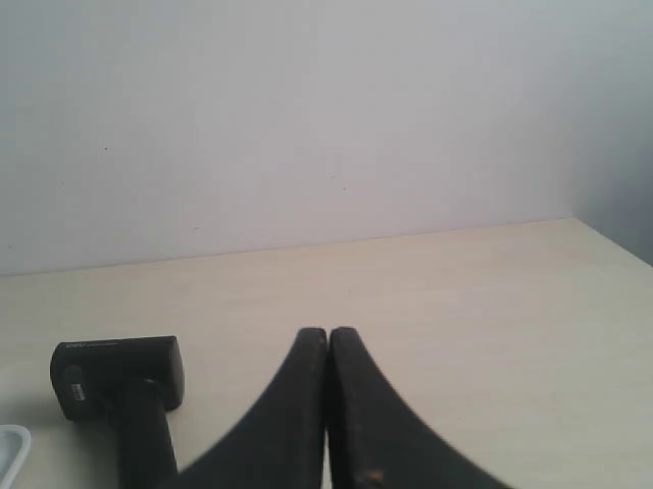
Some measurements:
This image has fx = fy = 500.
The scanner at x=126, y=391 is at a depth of 34.8 centimeters.
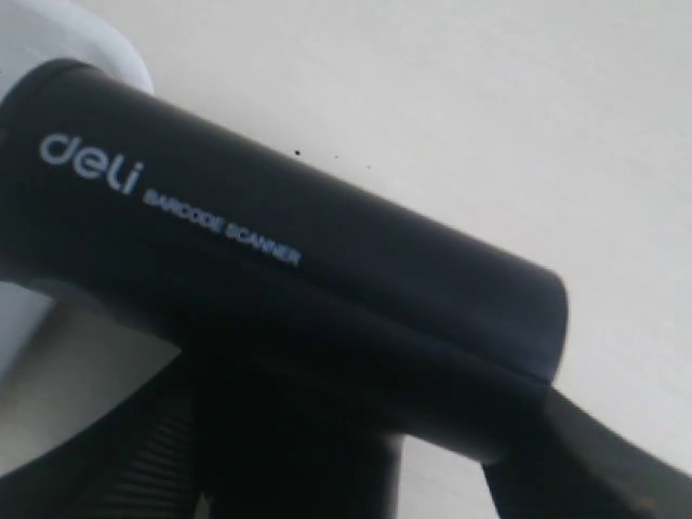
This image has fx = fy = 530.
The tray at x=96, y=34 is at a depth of 14.2 centimeters.
